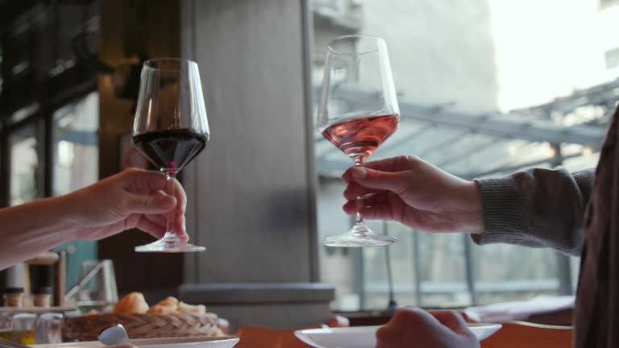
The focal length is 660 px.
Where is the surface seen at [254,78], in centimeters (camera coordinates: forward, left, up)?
(318, 27, 46)

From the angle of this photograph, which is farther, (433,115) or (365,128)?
(433,115)

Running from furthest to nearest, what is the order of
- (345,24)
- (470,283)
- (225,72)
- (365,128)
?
(470,283) > (345,24) > (225,72) > (365,128)

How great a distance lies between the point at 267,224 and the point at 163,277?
0.54m

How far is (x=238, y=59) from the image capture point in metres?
3.16

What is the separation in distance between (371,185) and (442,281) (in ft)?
17.1

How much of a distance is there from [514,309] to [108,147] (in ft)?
7.71

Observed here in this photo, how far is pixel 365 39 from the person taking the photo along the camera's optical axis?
1051 mm

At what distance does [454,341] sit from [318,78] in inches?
144

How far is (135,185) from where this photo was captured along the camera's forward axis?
0.99 m

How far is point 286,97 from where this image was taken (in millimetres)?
3252

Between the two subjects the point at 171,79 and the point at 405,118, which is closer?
the point at 171,79

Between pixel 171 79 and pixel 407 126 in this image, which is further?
pixel 407 126

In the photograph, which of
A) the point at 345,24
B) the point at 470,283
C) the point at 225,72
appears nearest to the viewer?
the point at 225,72

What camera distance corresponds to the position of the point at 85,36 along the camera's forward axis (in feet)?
14.0

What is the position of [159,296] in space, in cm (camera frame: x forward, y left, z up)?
(304, 69, -57)

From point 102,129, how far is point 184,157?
2869 mm

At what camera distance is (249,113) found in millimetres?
3125

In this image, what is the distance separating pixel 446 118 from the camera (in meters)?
5.19

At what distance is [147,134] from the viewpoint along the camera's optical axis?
101 cm

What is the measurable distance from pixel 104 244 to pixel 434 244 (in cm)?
323

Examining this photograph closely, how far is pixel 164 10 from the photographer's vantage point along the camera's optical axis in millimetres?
3170

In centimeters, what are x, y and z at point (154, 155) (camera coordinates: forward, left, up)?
(102, 24, 3)
